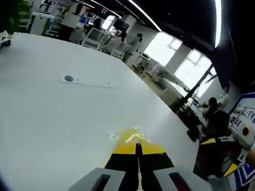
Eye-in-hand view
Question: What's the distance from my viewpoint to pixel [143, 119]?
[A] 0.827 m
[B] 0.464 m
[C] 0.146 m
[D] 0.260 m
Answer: B

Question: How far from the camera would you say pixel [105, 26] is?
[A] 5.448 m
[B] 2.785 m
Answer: A

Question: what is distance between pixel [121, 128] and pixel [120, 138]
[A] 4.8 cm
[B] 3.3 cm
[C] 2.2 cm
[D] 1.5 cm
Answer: A

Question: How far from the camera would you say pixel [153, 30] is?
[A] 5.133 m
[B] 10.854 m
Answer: A

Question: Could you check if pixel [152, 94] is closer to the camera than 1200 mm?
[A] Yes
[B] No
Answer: A

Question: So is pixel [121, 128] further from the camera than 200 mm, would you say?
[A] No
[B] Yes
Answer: B

